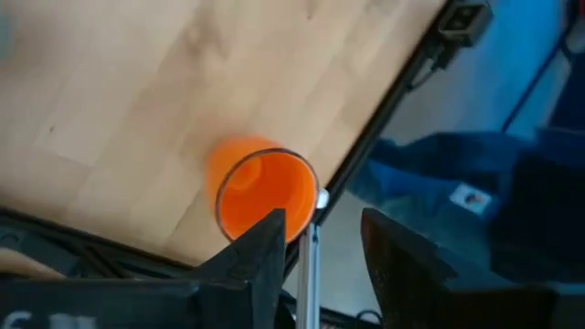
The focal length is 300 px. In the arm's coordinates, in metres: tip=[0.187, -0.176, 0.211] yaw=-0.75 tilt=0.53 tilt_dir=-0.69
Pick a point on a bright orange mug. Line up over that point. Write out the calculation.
Bright orange mug: at (260, 176)
Where the gripper would land: (192, 127)
Error right in the image: about 0.067 m
Error up in the image: about -0.062 m
Image right, in the arm's axes = (cos(yaw), sin(yaw)) = (cos(-0.75), sin(-0.75)) = (0.732, -0.682)
Image up, in the arm's axes = (-sin(yaw), cos(yaw)) = (0.682, 0.732)
Move = error right * image right + error up * image up = 0.067 * (0.732, -0.682) + (-0.062) * (0.682, 0.732) = (0.007, -0.091) m
Goal = tip + move = (0.187, -0.176) + (0.007, -0.091) = (0.194, -0.267) m
Length of the move = sqrt(0.007^2 + (-0.091)^2) = 0.091 m
Lined up already (within 0.02 m)? 0.091 >= 0.02, so no
